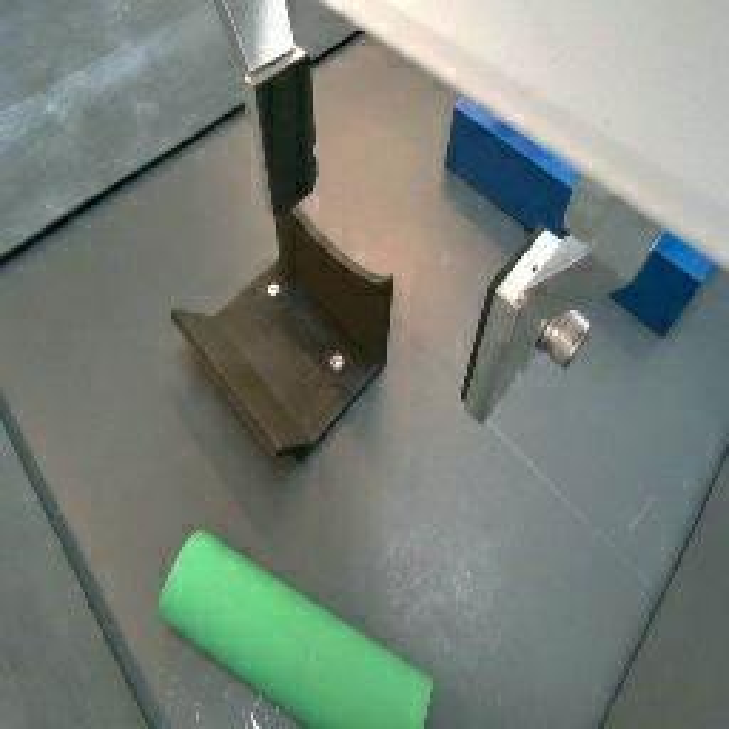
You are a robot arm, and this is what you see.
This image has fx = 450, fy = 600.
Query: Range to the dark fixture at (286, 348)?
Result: 34.3 centimeters.
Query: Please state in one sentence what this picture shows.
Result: The picture shows a robotic gripper above a grey surface on which there are a dark angular holder, a green rounded rod and a blue object.
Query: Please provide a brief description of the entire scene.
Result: Two metal gripper fingers with dark pads extend over a grey work surface. A dark holder with two visible screws is fixed near the middle, and a green rounded rod lies in the foreground. A blue object is partly hidden behind the finger on the right.
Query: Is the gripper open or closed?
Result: The gripper is open.
